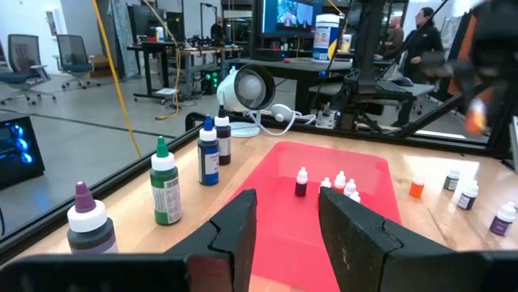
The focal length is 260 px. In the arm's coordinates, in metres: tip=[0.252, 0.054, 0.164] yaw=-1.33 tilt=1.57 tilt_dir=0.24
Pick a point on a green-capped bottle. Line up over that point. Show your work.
Green-capped bottle: pixel (164, 170)
Where the gripper would land: below the image
Gap right in the image ≈ -0.124 m
Gap up in the image ≈ 0.194 m
Image right, in the arm's axes = (cos(yaw), sin(yaw)) = (cos(-1.33), sin(-1.33)) = (0.238, -0.971)
Image up, in the arm's axes = (-sin(yaw), cos(yaw)) = (0.971, 0.238)
Move = gap right * image right + gap up * image up = -0.124 * (0.238, -0.971) + 0.194 * (0.971, 0.238) = (0.159, 0.167) m
Target = tip + move = (0.252, 0.054) + (0.159, 0.167) = (0.411, 0.221) m
Distance to move = sqrt(0.159^2 + 0.167^2) = 0.231 m
Lined up before moving (within 0.02 m)? 0.231 >= 0.02, so no
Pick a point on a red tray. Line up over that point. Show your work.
Red tray: pixel (292, 262)
Where the gripper would land: below the image
Gap right in the image ≈ 0.029 m
Gap up in the image ≈ 0.112 m
Image right, in the arm's axes = (cos(yaw), sin(yaw)) = (cos(-1.33), sin(-1.33)) = (0.238, -0.971)
Image up, in the arm's axes = (-sin(yaw), cos(yaw)) = (0.971, 0.238)
Move = gap right * image right + gap up * image up = 0.029 * (0.238, -0.971) + 0.112 * (0.971, 0.238) = (0.116, -0.002) m
Target = tip + move = (0.252, 0.054) + (0.116, -0.002) = (0.368, 0.052) m
Distance to move = sqrt(0.116^2 + (-0.002)^2) = 0.116 m
Lined up before moving (within 0.02 m)? 0.116 >= 0.02, so no
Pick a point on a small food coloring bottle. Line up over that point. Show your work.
Small food coloring bottle: pixel (301, 186)
Where the gripper would land: below the image
Gap right in the image ≈ 0.061 m
Gap up in the image ≈ 0.281 m
Image right, in the arm's axes = (cos(yaw), sin(yaw)) = (cos(-1.33), sin(-1.33)) = (0.238, -0.971)
Image up, in the arm's axes = (-sin(yaw), cos(yaw)) = (0.971, 0.238)
Move = gap right * image right + gap up * image up = 0.061 * (0.238, -0.971) + 0.281 * (0.971, 0.238) = (0.287, 0.008) m
Target = tip + move = (0.252, 0.054) + (0.287, 0.008) = (0.539, 0.062) m
Distance to move = sqrt(0.287^2 + 0.008^2) = 0.287 m
Lined up before moving (within 0.02 m)? 0.287 >= 0.02, so no
